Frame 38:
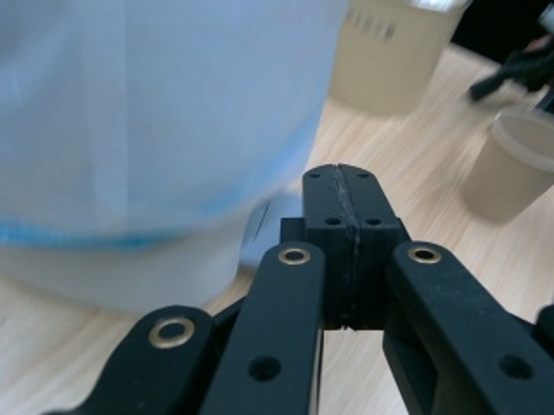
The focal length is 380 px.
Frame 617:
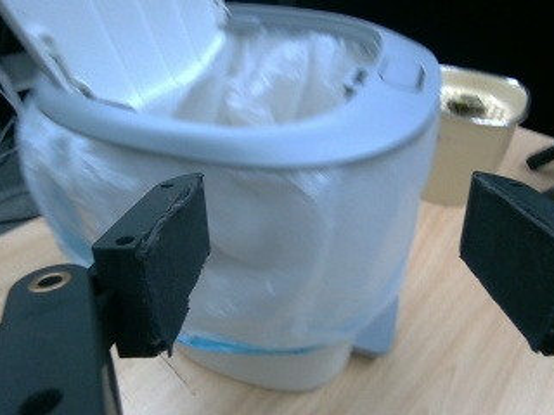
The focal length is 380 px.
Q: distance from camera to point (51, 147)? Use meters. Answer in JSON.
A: {"result_m": 0.180}
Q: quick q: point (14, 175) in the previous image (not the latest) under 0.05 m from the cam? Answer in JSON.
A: {"result": false}
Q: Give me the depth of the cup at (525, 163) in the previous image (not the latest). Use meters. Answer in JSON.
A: {"result_m": 0.274}
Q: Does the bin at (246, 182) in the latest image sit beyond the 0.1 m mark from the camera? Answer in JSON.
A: {"result": true}
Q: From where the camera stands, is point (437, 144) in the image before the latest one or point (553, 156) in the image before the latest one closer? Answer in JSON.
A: {"result": "point (553, 156) in the image before the latest one"}
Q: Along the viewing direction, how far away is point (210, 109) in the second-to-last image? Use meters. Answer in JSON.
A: {"result_m": 0.120}
